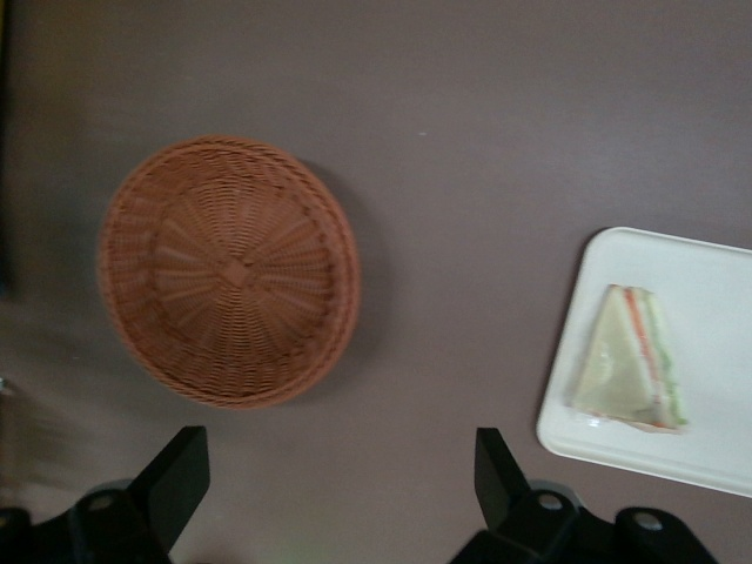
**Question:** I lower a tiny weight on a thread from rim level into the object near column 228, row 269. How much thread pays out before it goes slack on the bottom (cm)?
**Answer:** 4.5 centimeters

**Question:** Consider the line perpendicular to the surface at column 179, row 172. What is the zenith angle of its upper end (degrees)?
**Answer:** 54°

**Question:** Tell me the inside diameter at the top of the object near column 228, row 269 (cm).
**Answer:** 27.2 centimeters

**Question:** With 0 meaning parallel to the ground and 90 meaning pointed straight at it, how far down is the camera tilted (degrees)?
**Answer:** 78°

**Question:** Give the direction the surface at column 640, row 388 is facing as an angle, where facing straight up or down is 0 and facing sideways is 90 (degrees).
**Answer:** 1°

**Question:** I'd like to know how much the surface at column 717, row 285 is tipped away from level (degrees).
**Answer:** 0°

